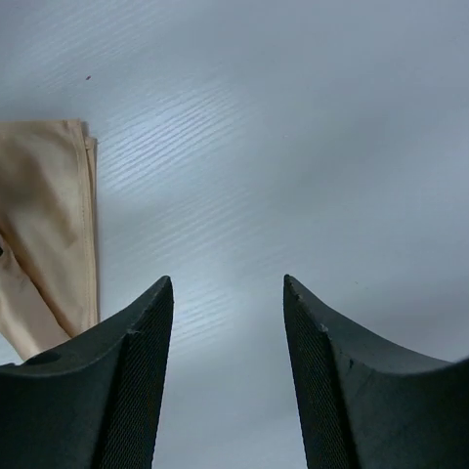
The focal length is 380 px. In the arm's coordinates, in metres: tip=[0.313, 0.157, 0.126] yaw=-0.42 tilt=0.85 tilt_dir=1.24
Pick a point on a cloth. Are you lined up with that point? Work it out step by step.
Cloth: pixel (23, 175)
Going straight down, the gripper lands at: (245, 262)
Gap right in the image ≈ -0.165 m
Gap up in the image ≈ 0.064 m
Image right, in the arm's axes = (cos(yaw), sin(yaw)) = (cos(-0.42), sin(-0.42)) = (0.913, -0.408)
Image up, in the arm's axes = (-sin(yaw), cos(yaw)) = (0.408, 0.913)
Move = gap right × image right + gap up × image up = -0.165 × (0.913, -0.408) + 0.064 × (0.408, 0.913) = (-0.125, 0.126) m
Goal = tip + move = (0.313, 0.157) + (-0.125, 0.126) = (0.188, 0.283) m
Length of the move = √((-0.125)² + 0.126²) = 0.177 m
Lined up (within 0.02 m)? 0.177 ≥ 0.02, so no
